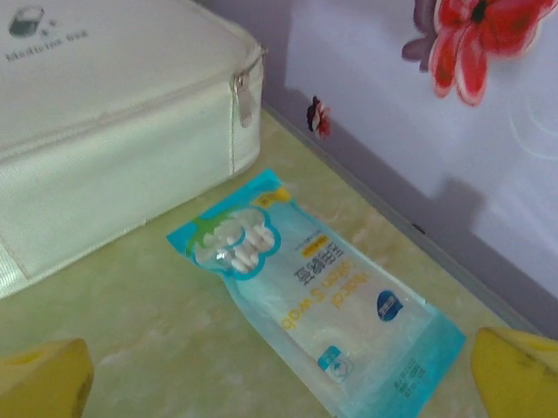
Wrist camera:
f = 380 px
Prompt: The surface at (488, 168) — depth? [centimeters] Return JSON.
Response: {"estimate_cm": 27.5}

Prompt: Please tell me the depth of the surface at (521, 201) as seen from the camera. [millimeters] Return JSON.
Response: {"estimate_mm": 266}

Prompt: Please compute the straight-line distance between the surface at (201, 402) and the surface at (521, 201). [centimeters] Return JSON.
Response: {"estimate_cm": 24.4}

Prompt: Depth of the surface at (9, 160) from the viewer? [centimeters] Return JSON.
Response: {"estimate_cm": 18.2}

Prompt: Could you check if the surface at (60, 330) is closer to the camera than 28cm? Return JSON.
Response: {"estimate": true}

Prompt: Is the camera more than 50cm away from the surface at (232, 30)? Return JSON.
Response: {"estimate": false}

